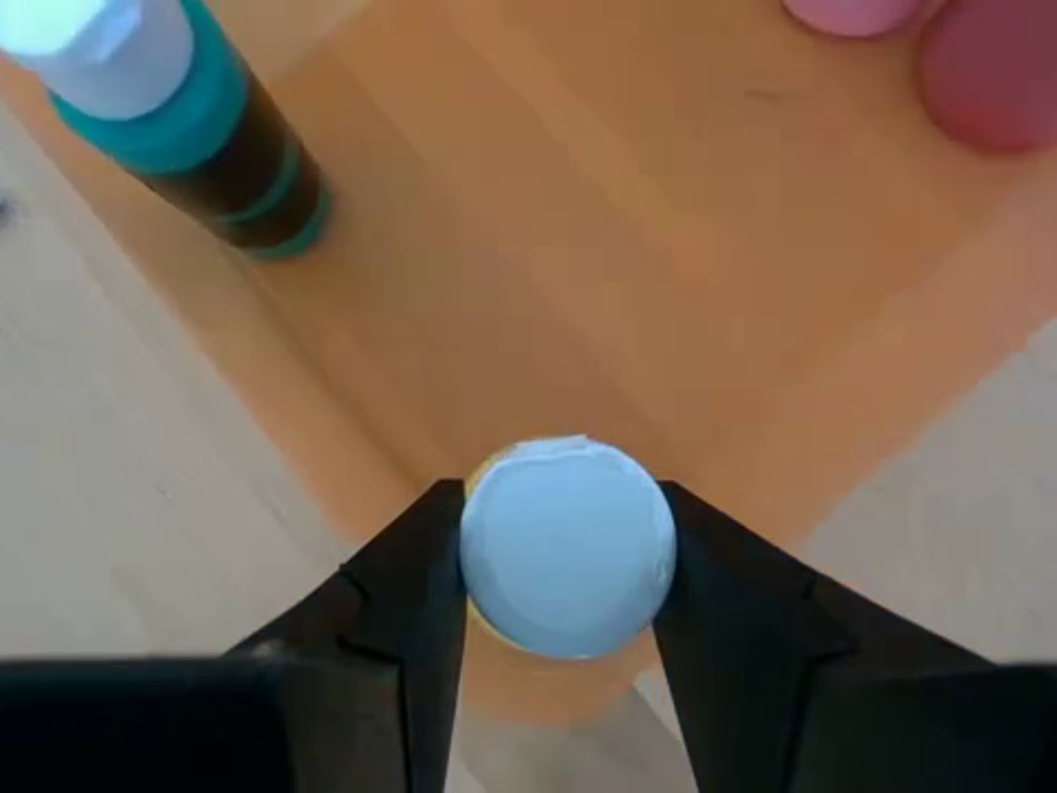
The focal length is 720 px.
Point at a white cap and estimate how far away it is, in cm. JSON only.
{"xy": [569, 547], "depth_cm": 8.6}
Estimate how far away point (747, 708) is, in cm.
7.0
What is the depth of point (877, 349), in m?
0.19
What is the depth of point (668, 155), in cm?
20.1
